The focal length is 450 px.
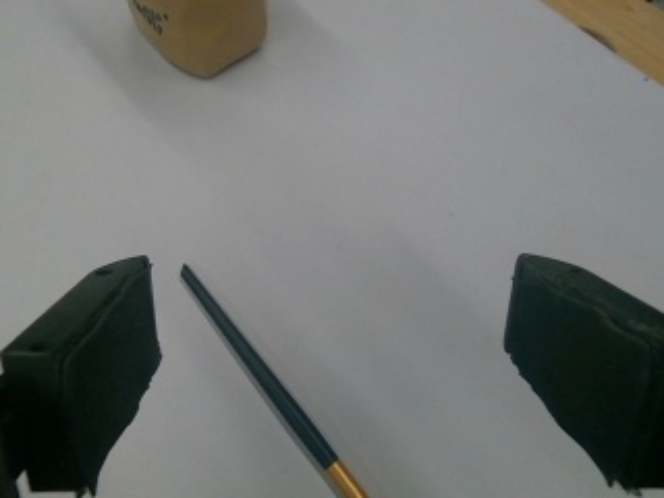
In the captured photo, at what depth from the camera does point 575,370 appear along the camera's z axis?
0.256 ft

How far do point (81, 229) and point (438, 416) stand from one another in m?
0.188

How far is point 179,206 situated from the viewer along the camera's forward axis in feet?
0.735

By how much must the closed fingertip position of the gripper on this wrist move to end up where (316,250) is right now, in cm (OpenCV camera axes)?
(-0.6, -0.6, 11.2)

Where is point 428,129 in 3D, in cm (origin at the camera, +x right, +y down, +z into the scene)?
(5.5, -6.9, 26.5)

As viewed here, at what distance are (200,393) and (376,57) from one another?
22.2 centimetres

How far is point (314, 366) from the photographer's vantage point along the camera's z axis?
200 mm

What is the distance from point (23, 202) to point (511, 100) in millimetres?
280

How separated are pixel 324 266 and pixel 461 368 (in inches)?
3.05

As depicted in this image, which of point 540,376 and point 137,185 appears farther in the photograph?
point 137,185

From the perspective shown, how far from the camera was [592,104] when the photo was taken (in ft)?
0.946

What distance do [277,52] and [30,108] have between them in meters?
0.147

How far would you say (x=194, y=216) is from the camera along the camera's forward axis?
0.223m

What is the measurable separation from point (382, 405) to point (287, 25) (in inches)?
9.23

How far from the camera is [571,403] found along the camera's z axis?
0.080m

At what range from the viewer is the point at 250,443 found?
184 millimetres

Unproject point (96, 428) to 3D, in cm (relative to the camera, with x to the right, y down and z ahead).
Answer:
(-3.5, 2.7, 6.4)

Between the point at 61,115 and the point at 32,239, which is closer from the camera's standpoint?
the point at 32,239

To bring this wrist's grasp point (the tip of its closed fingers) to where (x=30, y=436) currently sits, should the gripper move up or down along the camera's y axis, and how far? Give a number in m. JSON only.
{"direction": "down", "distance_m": 0.020}

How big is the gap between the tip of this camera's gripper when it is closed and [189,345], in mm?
110

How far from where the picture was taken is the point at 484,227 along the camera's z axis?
243 millimetres

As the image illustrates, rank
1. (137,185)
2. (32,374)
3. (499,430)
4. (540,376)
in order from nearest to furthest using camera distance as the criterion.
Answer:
(32,374), (540,376), (499,430), (137,185)

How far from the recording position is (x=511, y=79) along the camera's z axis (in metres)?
0.290

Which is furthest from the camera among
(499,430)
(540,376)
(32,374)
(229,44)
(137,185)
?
(229,44)

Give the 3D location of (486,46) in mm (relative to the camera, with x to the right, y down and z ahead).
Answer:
(99, -130, 300)

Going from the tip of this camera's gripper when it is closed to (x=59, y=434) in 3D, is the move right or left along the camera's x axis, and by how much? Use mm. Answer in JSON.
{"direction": "left", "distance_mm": 36}
